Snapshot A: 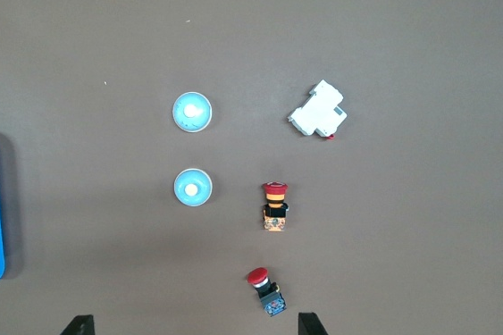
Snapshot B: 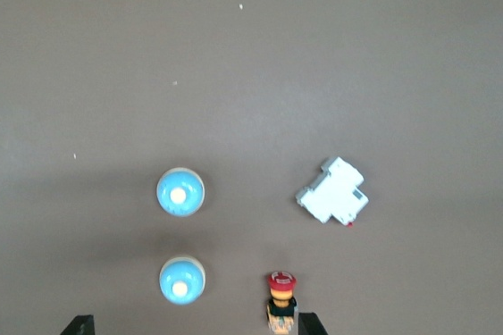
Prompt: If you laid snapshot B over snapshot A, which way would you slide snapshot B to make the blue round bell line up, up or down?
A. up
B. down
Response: A

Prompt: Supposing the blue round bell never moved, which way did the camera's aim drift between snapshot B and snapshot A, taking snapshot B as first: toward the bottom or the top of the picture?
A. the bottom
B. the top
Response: A

